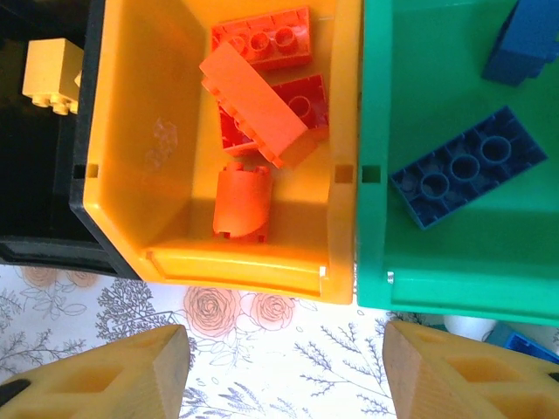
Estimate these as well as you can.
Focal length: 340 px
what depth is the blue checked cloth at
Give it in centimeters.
No blue checked cloth in this image
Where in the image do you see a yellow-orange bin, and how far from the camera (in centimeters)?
(140, 175), 17.5 centimetres
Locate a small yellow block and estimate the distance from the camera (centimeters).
(51, 74), 22.6 centimetres
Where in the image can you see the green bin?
(437, 253)
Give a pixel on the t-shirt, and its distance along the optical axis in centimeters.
Not in the image
